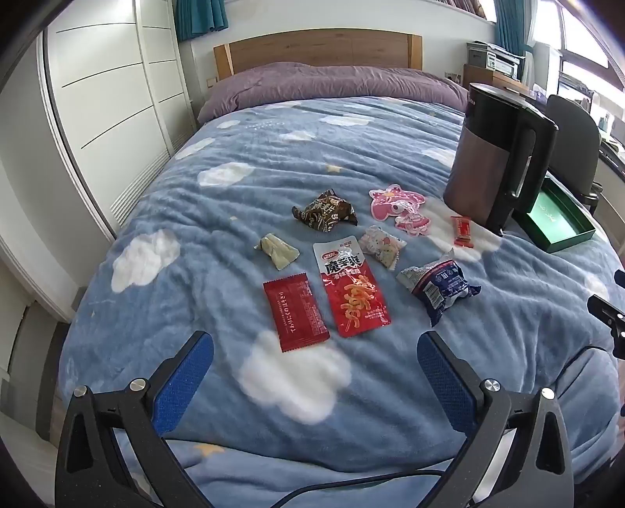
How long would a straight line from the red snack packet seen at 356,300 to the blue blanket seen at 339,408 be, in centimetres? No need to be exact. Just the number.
12
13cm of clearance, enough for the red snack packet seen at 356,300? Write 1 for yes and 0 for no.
1
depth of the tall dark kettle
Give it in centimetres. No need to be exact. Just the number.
23
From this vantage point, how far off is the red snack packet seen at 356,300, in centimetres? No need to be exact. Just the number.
28
